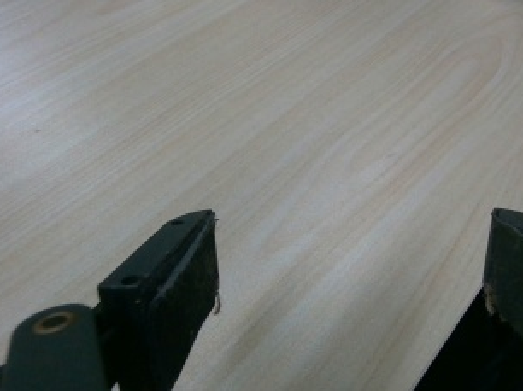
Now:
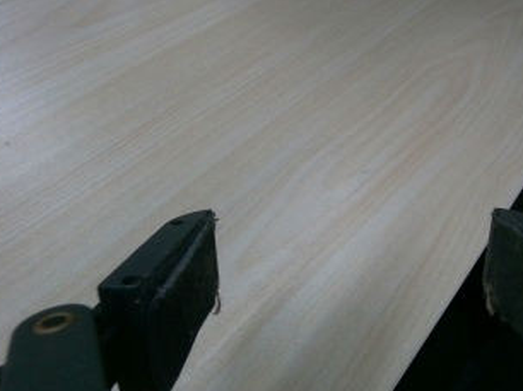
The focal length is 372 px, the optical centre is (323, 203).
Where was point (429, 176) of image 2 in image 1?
[458, 159]
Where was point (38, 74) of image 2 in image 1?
[64, 61]
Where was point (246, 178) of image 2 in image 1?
[271, 162]
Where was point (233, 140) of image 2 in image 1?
[256, 124]
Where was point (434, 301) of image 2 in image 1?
[465, 287]
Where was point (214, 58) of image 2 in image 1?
[236, 42]
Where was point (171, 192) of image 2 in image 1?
[196, 176]
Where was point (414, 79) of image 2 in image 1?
[441, 59]
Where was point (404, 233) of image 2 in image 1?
[432, 217]
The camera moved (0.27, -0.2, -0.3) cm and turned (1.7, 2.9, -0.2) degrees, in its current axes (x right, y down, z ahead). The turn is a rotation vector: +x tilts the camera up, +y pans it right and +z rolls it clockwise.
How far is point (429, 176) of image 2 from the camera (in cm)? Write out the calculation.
Same point in image 1: (458, 159)
Lens distortion: small
With the camera's turn undone = (458, 159) rotated by (-1.7, -2.9, 0.2) degrees = (437, 171)
Disparity in x = 437 - 429 = 8 px, too small to triangulate
Depth by eye ≈ 16.7 cm
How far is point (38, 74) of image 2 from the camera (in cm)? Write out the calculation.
Same point in image 1: (64, 61)
Lens distortion: small
With the camera's turn undone = (64, 61) rotated by (-1.7, -2.9, 0.2) degrees = (39, 68)
Disparity in y = 68 - 74 = -6 px, too small to triangulate
Depth by eye ≈ 18.6 cm
